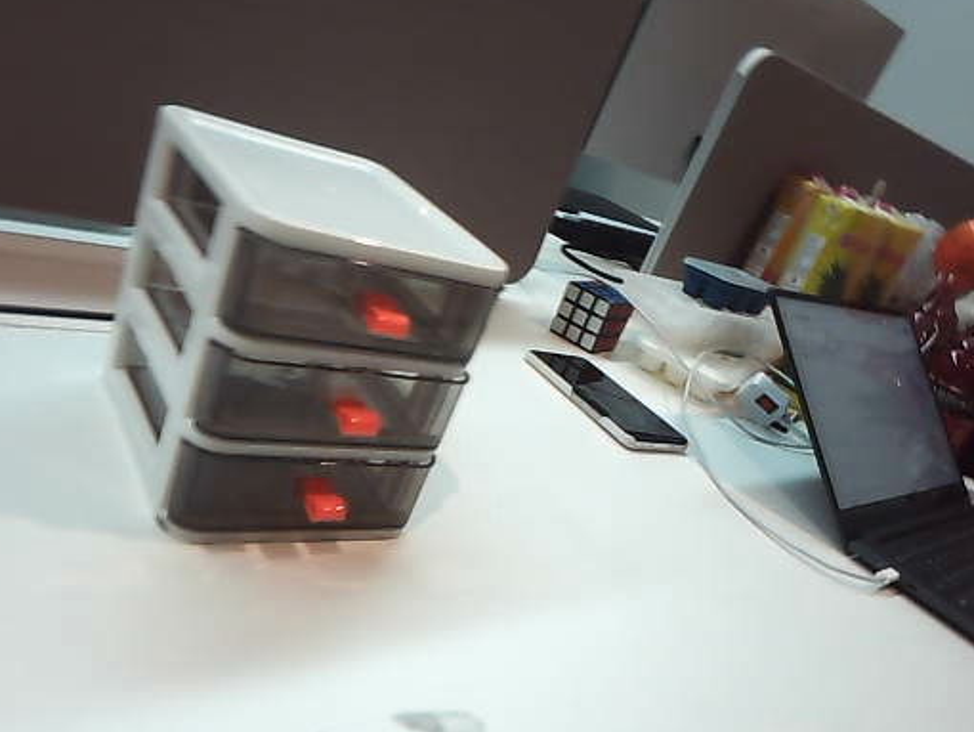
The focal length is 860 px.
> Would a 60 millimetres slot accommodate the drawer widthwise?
yes
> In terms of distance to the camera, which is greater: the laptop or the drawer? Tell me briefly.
the laptop
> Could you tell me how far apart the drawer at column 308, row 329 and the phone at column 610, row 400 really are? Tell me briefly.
About 448 millimetres, straight-line.
